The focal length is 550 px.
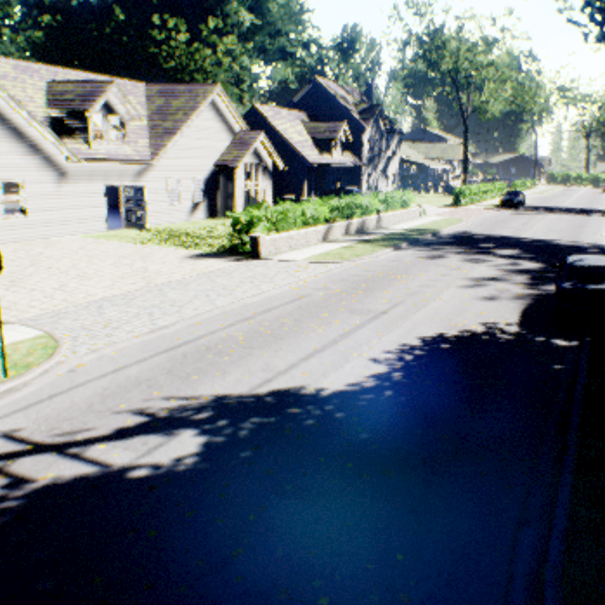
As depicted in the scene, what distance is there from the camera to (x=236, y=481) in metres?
7.39

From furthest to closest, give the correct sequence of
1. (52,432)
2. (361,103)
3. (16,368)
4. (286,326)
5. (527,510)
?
(361,103) → (286,326) → (16,368) → (52,432) → (527,510)

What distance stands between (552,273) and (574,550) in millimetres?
16853

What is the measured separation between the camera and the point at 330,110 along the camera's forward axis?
53399 mm

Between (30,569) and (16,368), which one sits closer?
(30,569)

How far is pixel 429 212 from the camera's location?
1720 inches

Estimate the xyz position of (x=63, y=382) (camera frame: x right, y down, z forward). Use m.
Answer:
(-4.08, 1.38, 10.58)

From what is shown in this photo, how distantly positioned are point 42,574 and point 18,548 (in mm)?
574

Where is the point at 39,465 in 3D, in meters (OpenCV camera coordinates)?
(-3.34, 2.10, 7.94)

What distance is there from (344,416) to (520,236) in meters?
25.6

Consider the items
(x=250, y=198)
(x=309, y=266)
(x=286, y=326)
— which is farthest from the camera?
(x=250, y=198)

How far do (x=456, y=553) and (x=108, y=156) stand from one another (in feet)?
86.4

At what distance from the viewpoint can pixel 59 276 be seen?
18.9 meters

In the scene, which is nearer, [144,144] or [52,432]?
[52,432]

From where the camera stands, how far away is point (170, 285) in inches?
702

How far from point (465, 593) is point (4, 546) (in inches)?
186

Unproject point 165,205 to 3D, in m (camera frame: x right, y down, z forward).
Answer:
(-7.23, -5.34, 31.77)

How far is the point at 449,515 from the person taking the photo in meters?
6.50

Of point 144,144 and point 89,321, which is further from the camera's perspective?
point 144,144

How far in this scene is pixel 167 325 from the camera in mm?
13824

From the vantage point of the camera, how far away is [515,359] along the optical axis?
11470 millimetres

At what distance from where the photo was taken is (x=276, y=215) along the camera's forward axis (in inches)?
965

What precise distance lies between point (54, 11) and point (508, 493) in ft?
285
